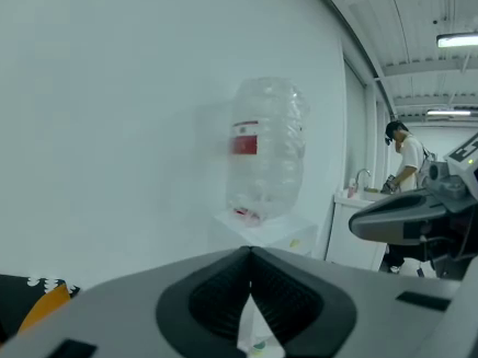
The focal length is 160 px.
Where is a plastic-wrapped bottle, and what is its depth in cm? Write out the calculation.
Position in the image: (265, 159)
Endpoints: (259, 223), (274, 77)
Size in pixels = √((274 − 259)² + (223 − 77)²) = 147 px
Physical size ≈ 46.5 cm
Depth = focal length × physical size ÷ size in pixels = 160 × 46.5 ÷ 147 = 50.6 cm
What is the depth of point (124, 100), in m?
0.418
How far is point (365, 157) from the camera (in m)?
2.440
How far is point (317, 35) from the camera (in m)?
1.070
